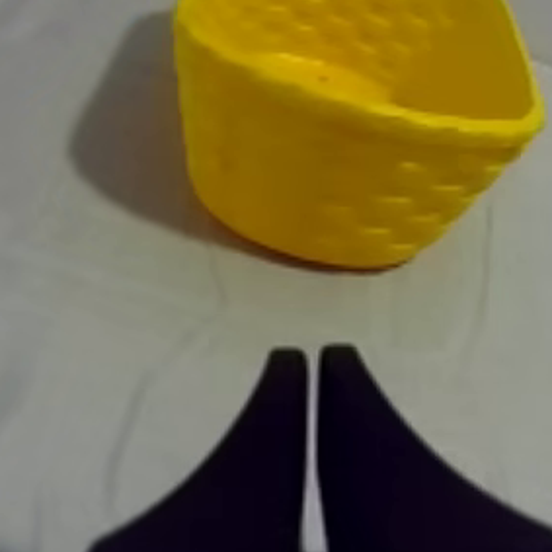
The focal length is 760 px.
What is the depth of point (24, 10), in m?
0.522
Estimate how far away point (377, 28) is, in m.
0.524
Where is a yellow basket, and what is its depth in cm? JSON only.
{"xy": [363, 108], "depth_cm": 31.8}
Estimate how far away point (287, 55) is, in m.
0.535
